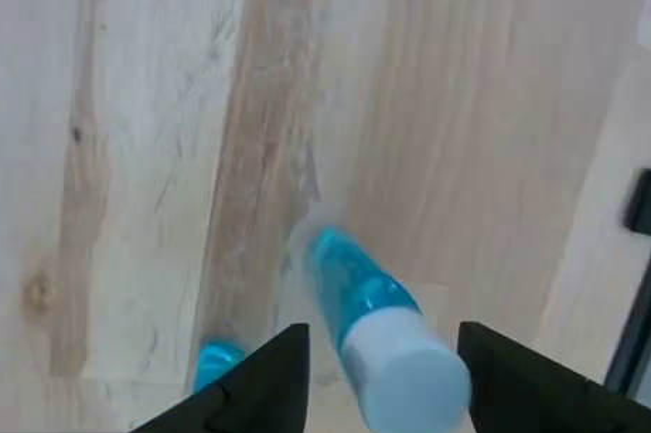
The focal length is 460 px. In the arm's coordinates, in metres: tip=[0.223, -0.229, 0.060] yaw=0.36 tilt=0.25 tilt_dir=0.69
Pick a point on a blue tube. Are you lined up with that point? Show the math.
Blue tube: pixel (378, 331)
Where the gripper would land: (381, 337)
Error right in the image ~ -0.005 m
Error up in the image ~ 0.008 m
Image right, in the arm's axes = (cos(yaw), sin(yaw)) = (cos(0.36), sin(0.36)) = (0.936, 0.352)
Image up, in the arm's axes = (-sin(yaw), cos(yaw)) = (-0.352, 0.936)
Move = error right * image right + error up * image up = -0.005 * (0.936, 0.352) + 0.008 * (-0.352, 0.936) = (-0.007, 0.006) m
Target = tip + move = (0.223, -0.229) + (-0.007, 0.006) = (0.216, -0.223) m
Length of the move = sqrt((-0.007)**2 + 0.006**2) = 0.009 m
Lined up (within 0.02 m)? 0.009 < 0.02, so yes
